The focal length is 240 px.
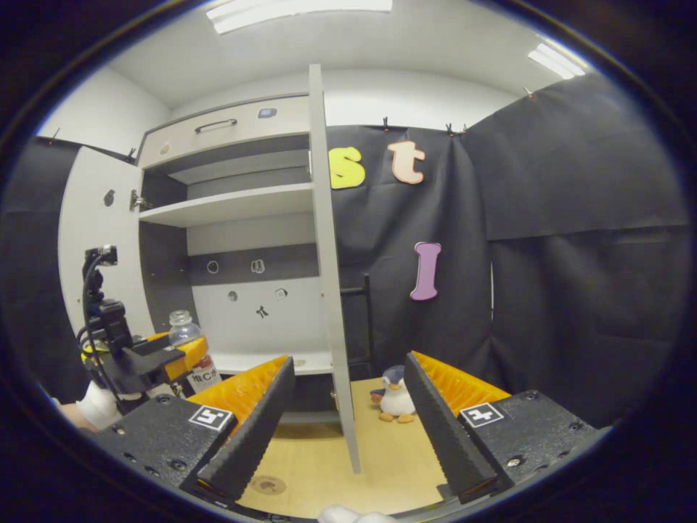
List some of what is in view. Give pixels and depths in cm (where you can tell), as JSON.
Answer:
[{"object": "penguin toy", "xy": [395, 396], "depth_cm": 64.4}, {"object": "small round coaster", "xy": [269, 484]}]

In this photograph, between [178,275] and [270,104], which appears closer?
[270,104]

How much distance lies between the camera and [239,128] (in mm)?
426

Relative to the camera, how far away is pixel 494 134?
2.668 ft

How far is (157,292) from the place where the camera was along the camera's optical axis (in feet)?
1.563

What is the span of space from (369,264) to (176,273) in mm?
770

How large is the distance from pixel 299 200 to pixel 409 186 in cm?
65.9

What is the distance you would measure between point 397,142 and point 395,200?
38.4 centimetres

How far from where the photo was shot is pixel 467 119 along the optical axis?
3.570 feet

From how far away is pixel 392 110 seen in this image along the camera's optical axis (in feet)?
3.466

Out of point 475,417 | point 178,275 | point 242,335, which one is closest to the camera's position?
point 475,417

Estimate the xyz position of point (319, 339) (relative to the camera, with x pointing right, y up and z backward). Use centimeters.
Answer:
(-9.4, -29.3, -72.5)

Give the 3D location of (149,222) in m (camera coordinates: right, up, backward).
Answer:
(-0.531, 0.124, -0.444)

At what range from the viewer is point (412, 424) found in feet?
1.957

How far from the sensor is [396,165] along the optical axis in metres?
1.023

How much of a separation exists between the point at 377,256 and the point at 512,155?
85.5 centimetres

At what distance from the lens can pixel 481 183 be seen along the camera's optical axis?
0.990m

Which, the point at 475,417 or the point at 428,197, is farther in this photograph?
the point at 428,197
